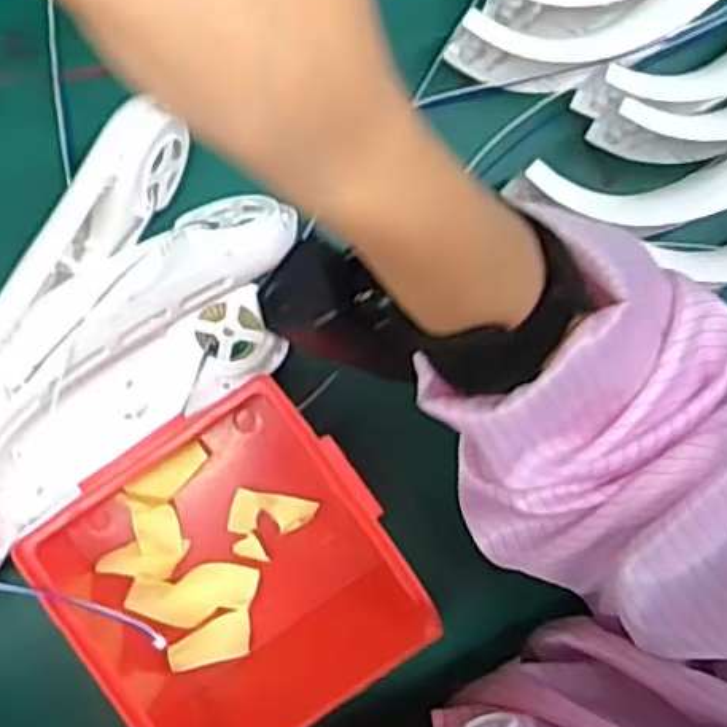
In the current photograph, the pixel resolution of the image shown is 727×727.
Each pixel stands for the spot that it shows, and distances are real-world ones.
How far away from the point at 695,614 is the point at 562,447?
0.07 m

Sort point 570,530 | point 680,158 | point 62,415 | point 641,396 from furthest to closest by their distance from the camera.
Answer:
point 680,158, point 62,415, point 570,530, point 641,396

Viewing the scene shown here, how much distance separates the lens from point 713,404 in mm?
335

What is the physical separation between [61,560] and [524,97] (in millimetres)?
298

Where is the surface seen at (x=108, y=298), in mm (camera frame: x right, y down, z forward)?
(-102, -26, 373)

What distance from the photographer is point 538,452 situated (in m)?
0.32

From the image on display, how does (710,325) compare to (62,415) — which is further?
(62,415)

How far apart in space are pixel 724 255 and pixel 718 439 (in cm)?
16.2

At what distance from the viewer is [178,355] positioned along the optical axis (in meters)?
0.39

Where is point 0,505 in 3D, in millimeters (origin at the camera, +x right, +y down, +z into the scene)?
(-147, 57, 372)

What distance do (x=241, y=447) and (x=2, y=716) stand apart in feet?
0.55

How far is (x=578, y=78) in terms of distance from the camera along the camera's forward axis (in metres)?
0.44

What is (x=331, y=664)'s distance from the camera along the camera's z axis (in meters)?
0.40

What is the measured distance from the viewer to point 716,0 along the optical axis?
1.355 feet

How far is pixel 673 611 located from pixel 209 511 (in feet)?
0.67

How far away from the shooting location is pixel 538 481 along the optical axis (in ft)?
1.04

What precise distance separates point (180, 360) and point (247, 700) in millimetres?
152

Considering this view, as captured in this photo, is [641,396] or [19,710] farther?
[19,710]

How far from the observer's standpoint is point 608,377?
0.30m

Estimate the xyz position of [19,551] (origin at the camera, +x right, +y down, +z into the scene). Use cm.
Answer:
(-13.2, 7.2, 35.2)

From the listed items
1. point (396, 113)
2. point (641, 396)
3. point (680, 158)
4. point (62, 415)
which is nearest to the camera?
point (396, 113)

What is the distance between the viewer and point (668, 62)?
43.5 cm

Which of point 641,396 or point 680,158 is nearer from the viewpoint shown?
point 641,396
